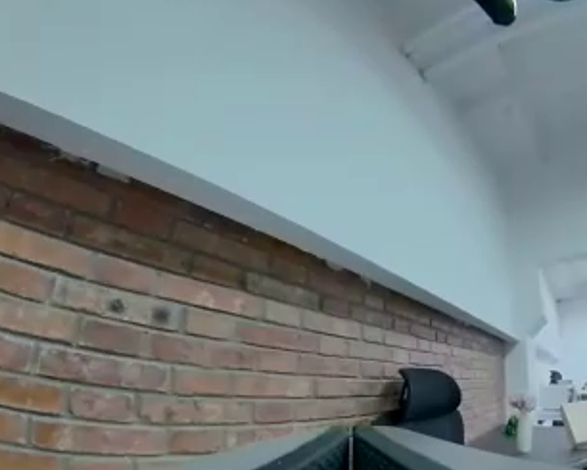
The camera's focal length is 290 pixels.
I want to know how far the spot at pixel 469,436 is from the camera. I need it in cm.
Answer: 117.0 centimetres from the camera.
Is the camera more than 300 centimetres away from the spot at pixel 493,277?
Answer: no
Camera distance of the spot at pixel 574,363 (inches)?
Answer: It's about 139.0 inches away.
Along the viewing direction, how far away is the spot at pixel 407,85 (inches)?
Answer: That's 55.1 inches.
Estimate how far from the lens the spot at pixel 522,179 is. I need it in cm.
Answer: Somewhere near 241.0 centimetres.
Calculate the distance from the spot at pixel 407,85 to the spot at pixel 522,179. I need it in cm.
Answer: My estimate is 200.7 centimetres.
